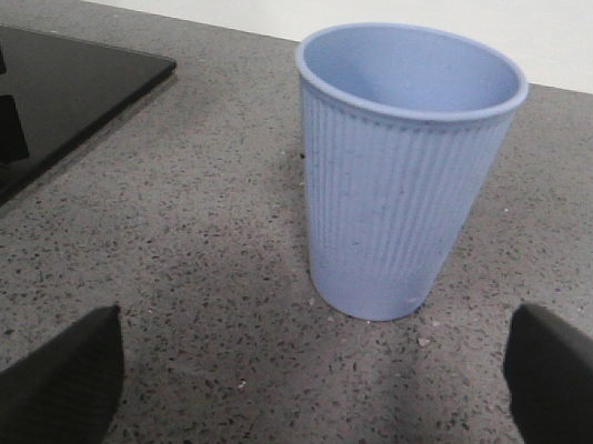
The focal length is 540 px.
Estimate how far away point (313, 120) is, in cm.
18.5
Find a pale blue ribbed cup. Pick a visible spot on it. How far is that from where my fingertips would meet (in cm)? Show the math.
Where the fingertips would meet: pixel (327, 344), depth ≈ 11.7 cm
Pale blue ribbed cup: pixel (370, 80), depth ≈ 22.9 cm
Ahead = object depth - fingertip depth = 22.9 - 11.7 = 11.2 cm
Right of the fingertips ≈ 1.9 cm
Down from the fingertips ≈ -8.1 cm
Straight-line distance = √(ahead² + right² + down²) = √(11.2² + 1.9² + (-8.1)²) = 14.0 cm
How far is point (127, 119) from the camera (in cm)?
36.1
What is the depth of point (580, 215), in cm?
31.7
